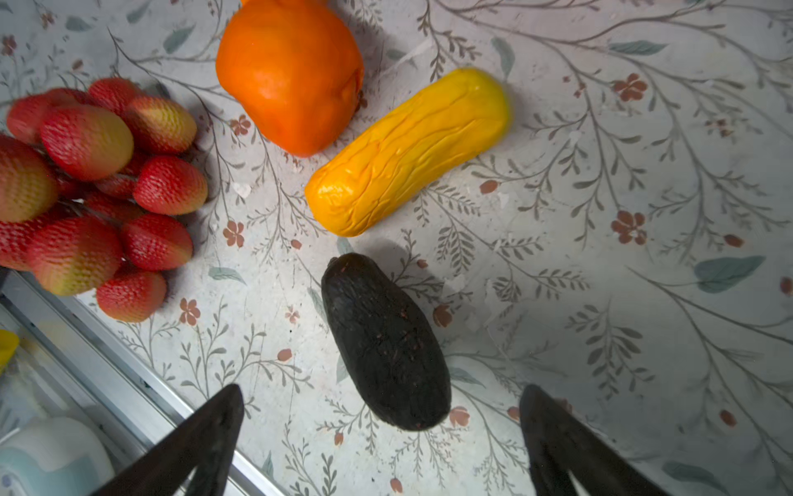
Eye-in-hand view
Counting the larger orange at x=290, y=63 and the yellow oblong fruit at x=452, y=121, how many lie further right in the image than the yellow oblong fruit at x=452, y=121: none or one?
A) none
B) one
A) none

If a robot told to pick up whichever of the yellow oblong fruit at x=452, y=121 or the larger orange at x=290, y=63 is on the right grabbed the wrong one, which did it grab?
A) the yellow oblong fruit
B) the larger orange
B) the larger orange

